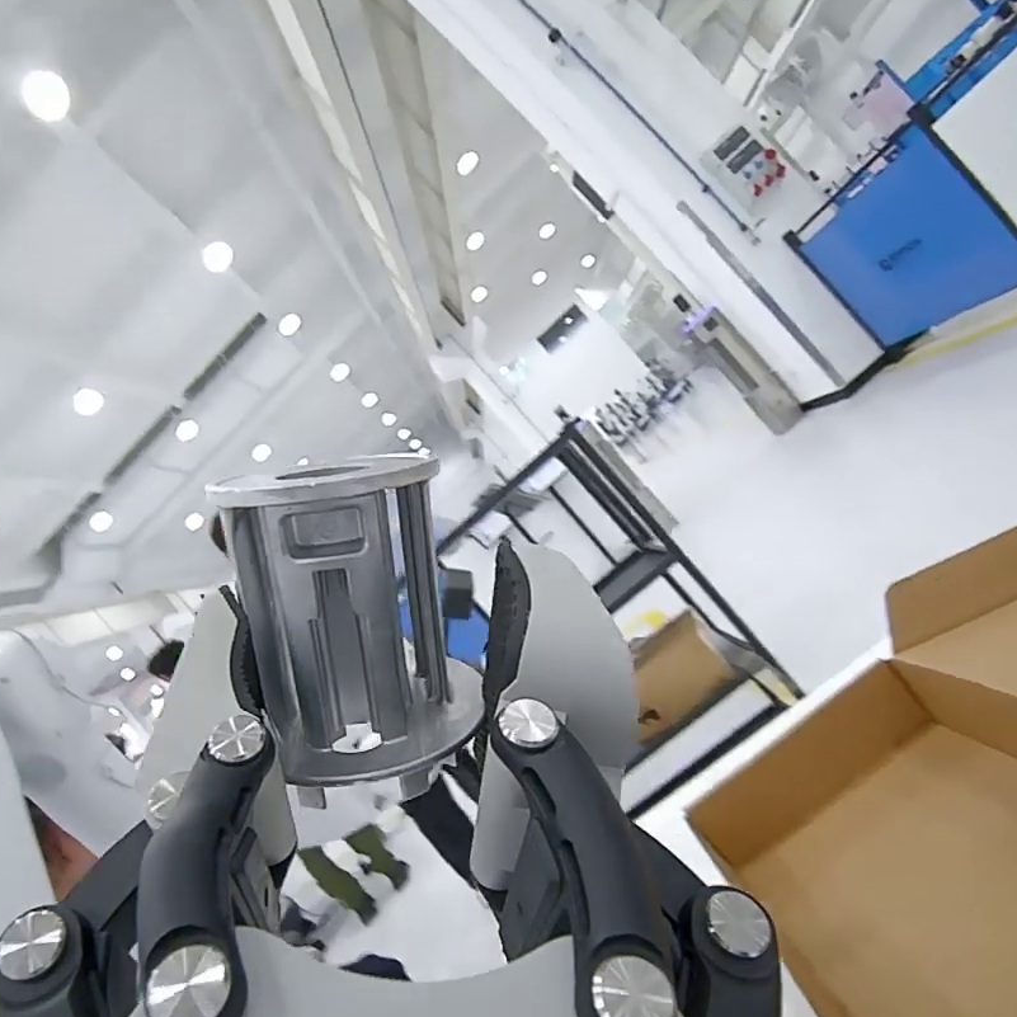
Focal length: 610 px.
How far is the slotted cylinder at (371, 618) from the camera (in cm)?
11.1
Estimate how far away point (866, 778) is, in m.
0.475
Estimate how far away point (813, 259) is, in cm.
362.6
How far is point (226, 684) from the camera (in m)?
0.101
